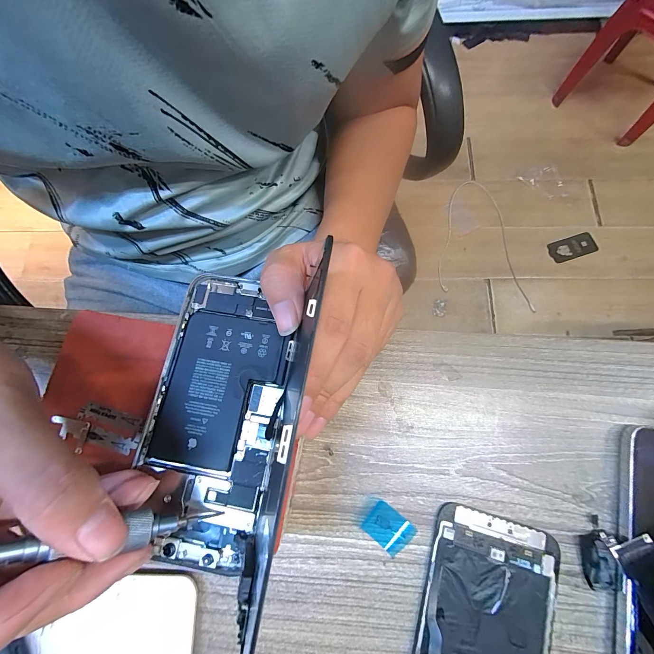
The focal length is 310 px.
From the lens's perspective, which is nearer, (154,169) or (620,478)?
(620,478)

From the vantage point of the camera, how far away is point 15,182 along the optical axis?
32.0cm

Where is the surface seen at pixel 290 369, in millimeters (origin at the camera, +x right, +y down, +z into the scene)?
(-22, 26, 186)

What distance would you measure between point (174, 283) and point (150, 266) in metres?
0.039

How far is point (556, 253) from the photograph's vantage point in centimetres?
103.0

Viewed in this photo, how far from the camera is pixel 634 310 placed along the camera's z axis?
93.8 centimetres

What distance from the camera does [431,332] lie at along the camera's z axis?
0.766 feet

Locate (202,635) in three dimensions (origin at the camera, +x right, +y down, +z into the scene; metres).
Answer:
(-0.076, 0.189, 0.192)

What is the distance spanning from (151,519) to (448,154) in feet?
1.713

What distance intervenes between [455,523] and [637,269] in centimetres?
124.6

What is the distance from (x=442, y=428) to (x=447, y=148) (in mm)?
407

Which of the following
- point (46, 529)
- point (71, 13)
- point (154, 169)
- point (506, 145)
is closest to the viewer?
point (46, 529)

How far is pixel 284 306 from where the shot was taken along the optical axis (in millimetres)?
174

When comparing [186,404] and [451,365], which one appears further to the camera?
[451,365]

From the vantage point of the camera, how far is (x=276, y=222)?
370 millimetres

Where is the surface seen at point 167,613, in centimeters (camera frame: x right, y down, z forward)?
(-9.3, 16.6, 18.2)

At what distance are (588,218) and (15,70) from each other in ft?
4.549

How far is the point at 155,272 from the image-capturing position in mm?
382

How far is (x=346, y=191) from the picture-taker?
0.983 ft

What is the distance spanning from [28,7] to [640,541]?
0.430 meters

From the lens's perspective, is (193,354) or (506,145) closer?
(193,354)

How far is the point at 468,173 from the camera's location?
1115 millimetres

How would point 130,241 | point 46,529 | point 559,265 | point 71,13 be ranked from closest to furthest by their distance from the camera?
point 46,529 < point 71,13 < point 130,241 < point 559,265
